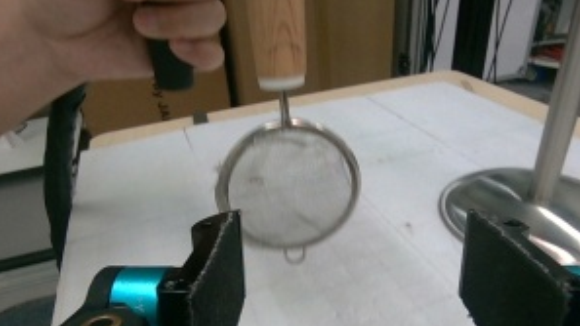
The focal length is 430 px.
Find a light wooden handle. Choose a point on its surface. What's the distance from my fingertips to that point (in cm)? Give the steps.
Where the fingertips would meet: at (343, 250), depth ≈ 11.2 cm
Light wooden handle: at (268, 16), depth ≈ 16.1 cm
Ahead = object depth − fingertip depth = 16.1 − 11.2 = 4.9 cm
Right of the fingertips ≈ -2.5 cm
Down from the fingertips ≈ -8.6 cm
Total distance = √(ahead² + right² + down²) = √(4.9² + (-2.5)² + (-8.6)²) = 10.2 cm
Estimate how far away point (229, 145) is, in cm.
49.1
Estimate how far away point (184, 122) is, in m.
0.594
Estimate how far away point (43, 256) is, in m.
1.500
